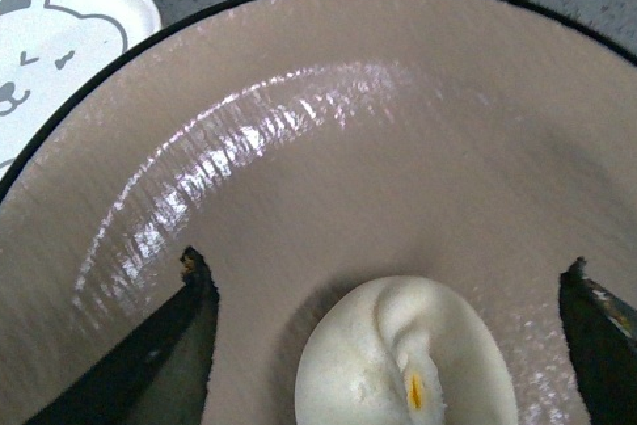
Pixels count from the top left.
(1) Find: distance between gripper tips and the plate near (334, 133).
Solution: 8.6cm
